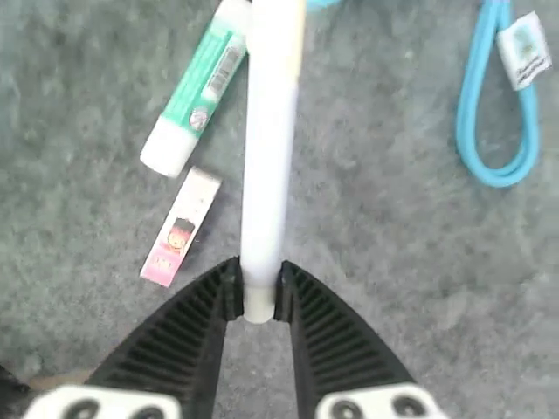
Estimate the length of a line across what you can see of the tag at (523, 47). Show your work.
Physical span ≈ 3.0 cm
Edges: (514, 22), (534, 77)
Span in pixels = √((534 - 514)² + (77 - 22)²) = 59 px
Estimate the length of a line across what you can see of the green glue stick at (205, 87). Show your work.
Physical span ≈ 1.9 cm
Edges: (183, 76), (221, 96)
Span in pixels = √((221 - 183)² + (96 - 76)²) = 43 px
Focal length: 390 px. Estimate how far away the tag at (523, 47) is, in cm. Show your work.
Distance = focal length × physical span / span in pixels = 390 × 3.0 / 59 = 19.8 cm
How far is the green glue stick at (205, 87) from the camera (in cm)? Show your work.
Distance = focal length × physical span / span in pixels = 390 × 1.9 / 43 = 17.2 cm
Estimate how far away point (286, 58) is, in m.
0.10
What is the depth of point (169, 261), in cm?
19.6
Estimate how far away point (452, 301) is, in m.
0.23
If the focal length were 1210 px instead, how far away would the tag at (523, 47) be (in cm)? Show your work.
Distance = focal length × physical span / span in pixels = 1210 × 3.0 / 59 = 61.5 cm
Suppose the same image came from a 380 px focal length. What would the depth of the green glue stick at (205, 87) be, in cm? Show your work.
Distance = focal length × physical span / span in pixels = 380 × 1.9 / 43 = 16.8 cm
